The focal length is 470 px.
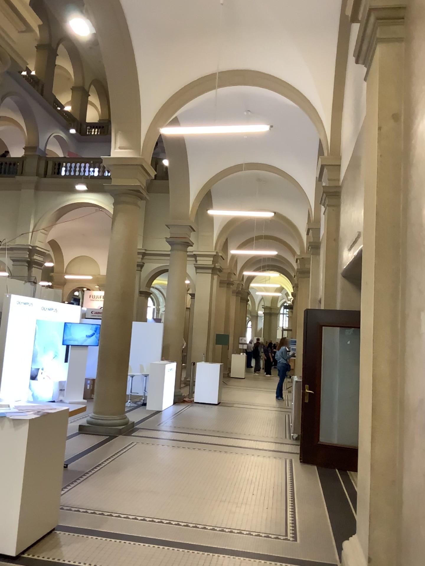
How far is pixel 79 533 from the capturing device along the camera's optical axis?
3.90m

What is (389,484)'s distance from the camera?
3016 mm

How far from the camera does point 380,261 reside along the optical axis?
10.8 ft

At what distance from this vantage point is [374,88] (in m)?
3.41

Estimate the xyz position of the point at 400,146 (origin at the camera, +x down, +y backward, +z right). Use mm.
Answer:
(-965, -3350, 1333)

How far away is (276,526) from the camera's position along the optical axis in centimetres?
417

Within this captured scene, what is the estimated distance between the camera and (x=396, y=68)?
3.39m

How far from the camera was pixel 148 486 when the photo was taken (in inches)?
195

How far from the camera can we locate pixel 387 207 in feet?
10.9

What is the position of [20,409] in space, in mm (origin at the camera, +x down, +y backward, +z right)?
(1018, -3748, -1541)

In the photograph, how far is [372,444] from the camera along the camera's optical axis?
317 centimetres

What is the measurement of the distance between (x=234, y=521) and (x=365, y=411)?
1801mm

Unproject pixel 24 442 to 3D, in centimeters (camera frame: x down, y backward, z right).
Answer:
(119, -349, -140)

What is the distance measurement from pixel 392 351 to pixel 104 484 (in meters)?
3.36
